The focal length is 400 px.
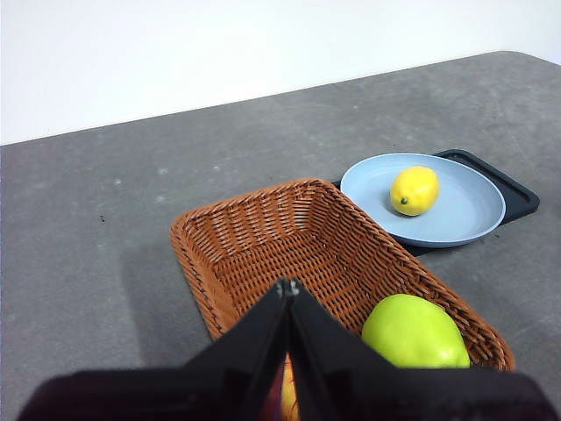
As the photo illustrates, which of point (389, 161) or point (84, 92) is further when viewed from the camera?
point (84, 92)

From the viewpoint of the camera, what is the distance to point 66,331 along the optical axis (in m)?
0.38

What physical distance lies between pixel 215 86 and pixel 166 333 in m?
0.53

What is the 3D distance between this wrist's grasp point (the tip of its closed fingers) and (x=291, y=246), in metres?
0.33

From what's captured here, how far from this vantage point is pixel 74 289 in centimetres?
42.3

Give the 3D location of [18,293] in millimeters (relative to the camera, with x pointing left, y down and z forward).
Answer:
(281, 86, 418)

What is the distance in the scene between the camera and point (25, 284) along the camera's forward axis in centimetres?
42.8

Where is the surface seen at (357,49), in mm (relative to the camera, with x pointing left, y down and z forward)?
(-151, -349, 862)

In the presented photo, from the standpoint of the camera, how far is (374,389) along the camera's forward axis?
0.174ft

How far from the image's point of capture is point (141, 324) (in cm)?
38.8

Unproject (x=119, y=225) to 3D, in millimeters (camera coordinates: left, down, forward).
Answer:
(211, 19, 504)

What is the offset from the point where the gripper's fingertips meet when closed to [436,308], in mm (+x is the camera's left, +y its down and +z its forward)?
(-116, 48, 177)

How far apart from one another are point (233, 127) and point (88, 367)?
1.541ft

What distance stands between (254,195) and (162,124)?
365mm

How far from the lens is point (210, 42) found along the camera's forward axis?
0.72 meters

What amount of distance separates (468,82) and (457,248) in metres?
0.56

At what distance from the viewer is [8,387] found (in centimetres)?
33.8

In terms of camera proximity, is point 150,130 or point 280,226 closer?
point 280,226

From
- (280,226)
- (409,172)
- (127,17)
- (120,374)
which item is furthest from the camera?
(127,17)

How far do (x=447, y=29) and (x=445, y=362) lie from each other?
89.2 cm

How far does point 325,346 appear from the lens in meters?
0.09

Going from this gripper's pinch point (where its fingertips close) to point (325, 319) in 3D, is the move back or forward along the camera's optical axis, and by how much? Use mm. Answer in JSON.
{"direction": "back", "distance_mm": 33}

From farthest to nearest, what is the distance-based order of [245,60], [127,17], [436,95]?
[436,95] → [245,60] → [127,17]

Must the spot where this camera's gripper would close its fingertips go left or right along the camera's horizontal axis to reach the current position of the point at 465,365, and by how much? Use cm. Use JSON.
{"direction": "right", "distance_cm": 12.1}

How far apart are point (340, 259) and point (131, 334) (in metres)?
0.23

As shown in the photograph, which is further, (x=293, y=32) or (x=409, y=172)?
(x=293, y=32)

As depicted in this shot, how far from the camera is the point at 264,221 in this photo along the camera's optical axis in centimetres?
46.1
